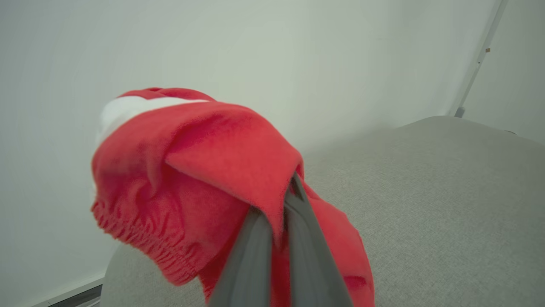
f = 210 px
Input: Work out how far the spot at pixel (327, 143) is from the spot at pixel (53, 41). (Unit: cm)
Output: Approximately 57.4cm.
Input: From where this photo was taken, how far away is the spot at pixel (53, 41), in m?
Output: Approximately 0.259m.
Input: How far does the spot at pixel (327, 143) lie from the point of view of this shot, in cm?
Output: Approximately 60.3cm.
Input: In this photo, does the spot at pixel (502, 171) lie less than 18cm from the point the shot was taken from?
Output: No.
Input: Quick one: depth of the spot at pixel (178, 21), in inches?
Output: Approximately 12.4in.
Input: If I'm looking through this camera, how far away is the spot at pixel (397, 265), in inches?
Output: Approximately 9.2in.
